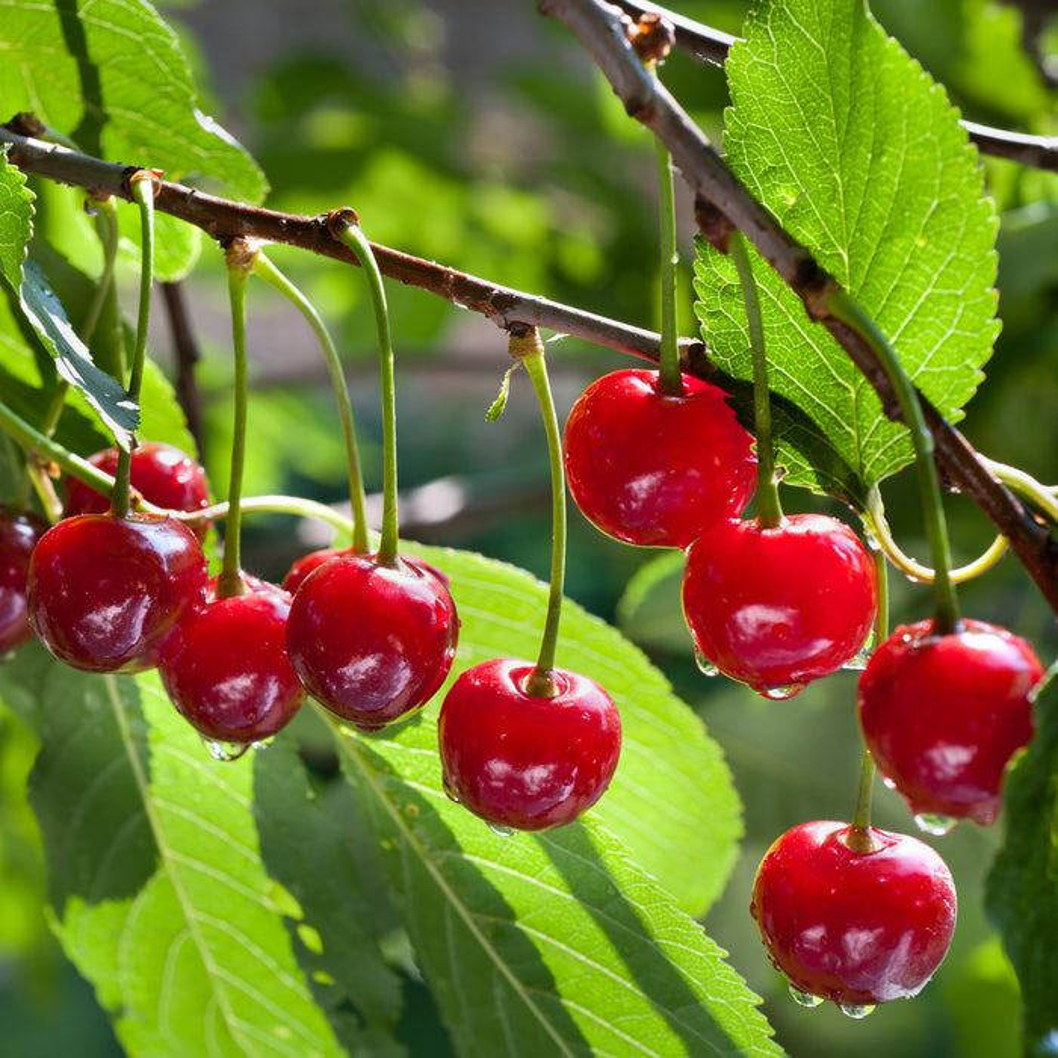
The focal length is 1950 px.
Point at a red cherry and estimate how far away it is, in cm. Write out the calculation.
Location: (948, 715)
Edges: (934, 829), (960, 621)
Apparent size = √((960 - 934)² + (829 - 621)²) = 210 px
True size ≈ 1.9 cm
Depth = focal length × true size / apparent size = 1950 × 1.9 / 210 = 17.6 cm
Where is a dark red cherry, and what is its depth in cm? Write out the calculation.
Location: (853, 913)
Edges: (753, 884), (949, 943)
Apparent size = √((949 - 753)² + (943 - 884)²) = 205 px
True size ≈ 2.2 cm
Depth = focal length × true size / apparent size = 1950 × 2.2 / 205 = 20.9 cm
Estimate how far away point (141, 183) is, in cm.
21.3
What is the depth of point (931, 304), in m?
0.20
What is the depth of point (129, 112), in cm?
24.8
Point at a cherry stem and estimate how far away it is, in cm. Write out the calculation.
Location: (549, 414)
Edges: (534, 327), (552, 696)
Apparent size = √((552 - 534)² + (696 - 327)²) = 369 px
True size ≈ 3.9 cm
Depth = focal length × true size / apparent size = 1950 × 3.9 / 369 = 20.6 cm
